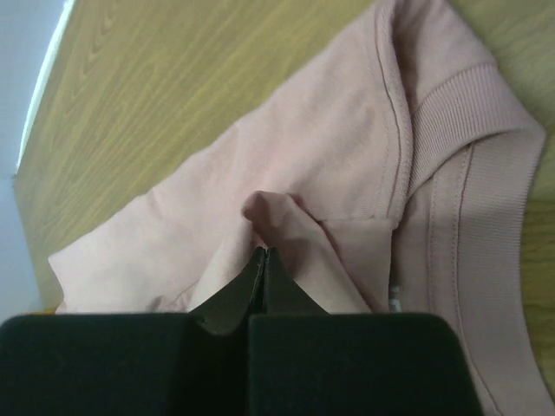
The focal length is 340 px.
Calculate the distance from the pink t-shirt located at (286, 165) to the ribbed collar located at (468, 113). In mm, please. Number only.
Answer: 81
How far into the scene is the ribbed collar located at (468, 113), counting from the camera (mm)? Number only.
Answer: 110
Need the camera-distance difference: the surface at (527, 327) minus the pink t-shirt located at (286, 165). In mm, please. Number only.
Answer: -55
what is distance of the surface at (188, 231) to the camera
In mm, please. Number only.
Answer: 245
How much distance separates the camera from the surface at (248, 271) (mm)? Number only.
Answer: 113
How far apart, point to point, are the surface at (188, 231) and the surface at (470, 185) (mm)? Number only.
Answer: 187
